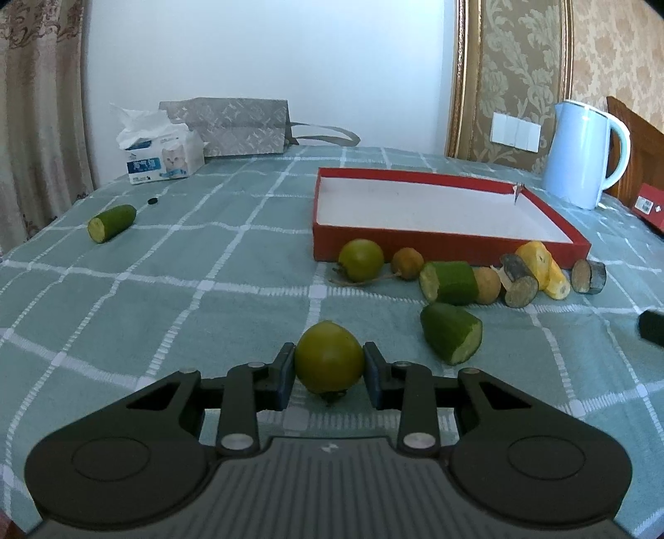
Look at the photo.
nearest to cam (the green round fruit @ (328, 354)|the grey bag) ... The green round fruit
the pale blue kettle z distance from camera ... 48.0 cm
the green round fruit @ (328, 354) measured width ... 3.1 cm
